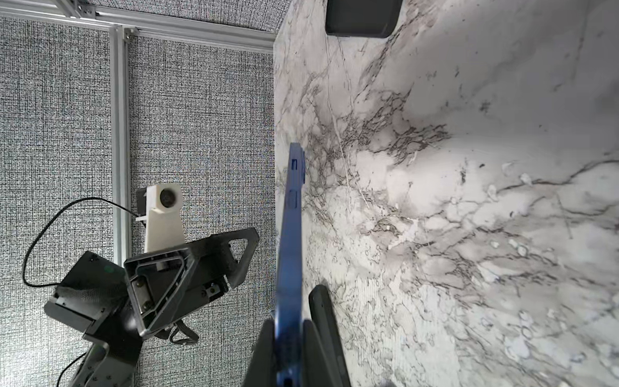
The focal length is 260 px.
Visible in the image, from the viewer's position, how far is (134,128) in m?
0.64

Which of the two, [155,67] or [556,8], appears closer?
[556,8]

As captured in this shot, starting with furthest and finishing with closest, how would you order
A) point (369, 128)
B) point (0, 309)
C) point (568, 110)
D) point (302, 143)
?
1. point (0, 309)
2. point (302, 143)
3. point (369, 128)
4. point (568, 110)

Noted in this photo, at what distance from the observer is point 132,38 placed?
0.63 metres

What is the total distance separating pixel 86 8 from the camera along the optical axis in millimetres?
561

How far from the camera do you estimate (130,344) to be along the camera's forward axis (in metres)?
0.31

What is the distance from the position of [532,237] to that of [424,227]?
0.242ft

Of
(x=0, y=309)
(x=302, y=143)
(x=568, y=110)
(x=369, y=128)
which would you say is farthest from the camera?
(x=0, y=309)

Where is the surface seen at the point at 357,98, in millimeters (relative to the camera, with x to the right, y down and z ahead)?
(54, -102, 301)

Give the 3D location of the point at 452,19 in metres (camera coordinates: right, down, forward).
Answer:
(0.097, -0.112, 0.184)

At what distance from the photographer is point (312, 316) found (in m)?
0.42

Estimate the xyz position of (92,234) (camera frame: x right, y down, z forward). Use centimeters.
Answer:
(-53.9, 9.6, 61.4)

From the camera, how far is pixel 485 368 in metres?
0.17

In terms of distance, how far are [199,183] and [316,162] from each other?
1.382ft

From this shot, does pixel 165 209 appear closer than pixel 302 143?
Yes

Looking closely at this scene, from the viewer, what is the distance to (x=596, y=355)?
0.12m

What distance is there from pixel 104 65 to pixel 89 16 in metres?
0.10

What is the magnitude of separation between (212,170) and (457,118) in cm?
64.7

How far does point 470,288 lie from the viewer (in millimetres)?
180

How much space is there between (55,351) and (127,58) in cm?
69.4

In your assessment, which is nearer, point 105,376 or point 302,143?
point 105,376

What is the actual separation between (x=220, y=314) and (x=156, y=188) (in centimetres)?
55.6

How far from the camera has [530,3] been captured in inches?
5.57
